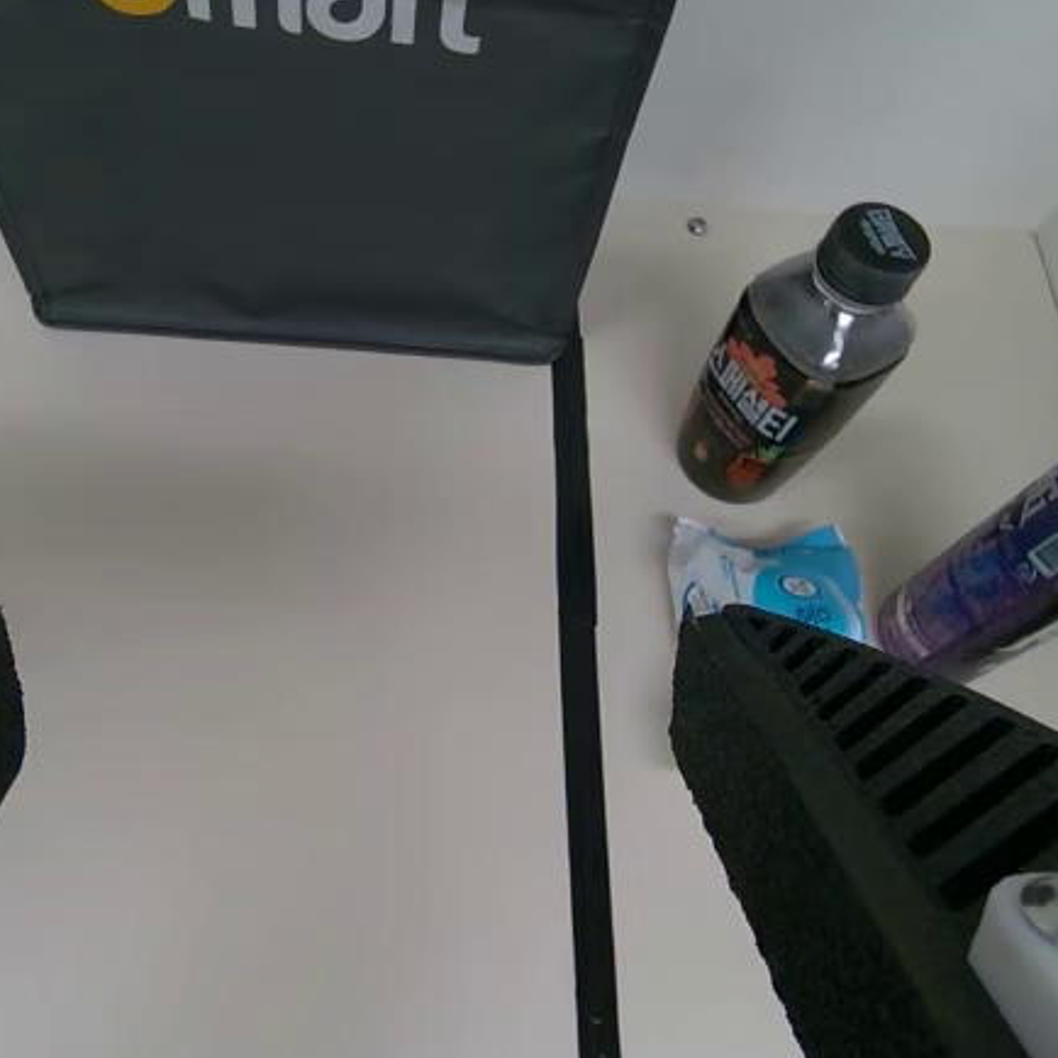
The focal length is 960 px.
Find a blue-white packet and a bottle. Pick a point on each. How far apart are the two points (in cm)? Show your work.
Blue-white packet: pixel (771, 576), depth ≈ 43.1 cm
Bottle: pixel (791, 366), depth ≈ 41.0 cm
Offset in the image plane ≈ 9.0 cm
Depth offset = 43.1 - 41.0 = 2.1 cm
Straight-line distance = sqrt(offset in the image plane^2 + depth offset^2) = sqrt(9.0^2 + 2.1^2) = 9.2 cm
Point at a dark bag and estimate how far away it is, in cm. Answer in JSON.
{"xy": [296, 210], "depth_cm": 44.7}
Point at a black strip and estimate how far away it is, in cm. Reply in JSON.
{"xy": [578, 722], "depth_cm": 45.1}
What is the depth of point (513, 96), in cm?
39.2
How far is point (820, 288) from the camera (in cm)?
39.6
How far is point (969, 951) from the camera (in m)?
0.063
